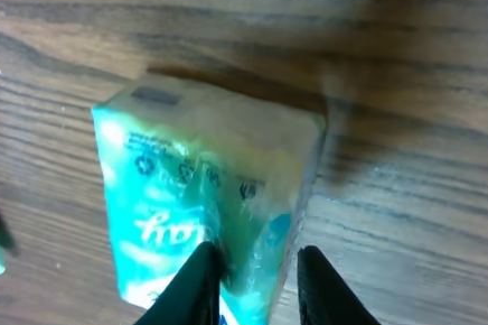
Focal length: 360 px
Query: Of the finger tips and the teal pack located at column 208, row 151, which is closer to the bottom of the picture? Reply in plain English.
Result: The finger tips are closer to the bottom edge than the teal pack located at column 208, row 151.
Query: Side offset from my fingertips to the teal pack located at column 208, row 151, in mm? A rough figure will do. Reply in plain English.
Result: Relative to the jaws, the side-to-side position of the teal pack located at column 208, row 151 is 12 mm left.
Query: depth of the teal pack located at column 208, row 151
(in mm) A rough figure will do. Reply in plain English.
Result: The teal pack located at column 208, row 151 appears at a camera distance of 77 mm.
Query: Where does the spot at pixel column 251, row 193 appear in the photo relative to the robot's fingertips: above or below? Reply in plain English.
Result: The spot at pixel column 251, row 193 appears above the robot's fingertips in the photo.
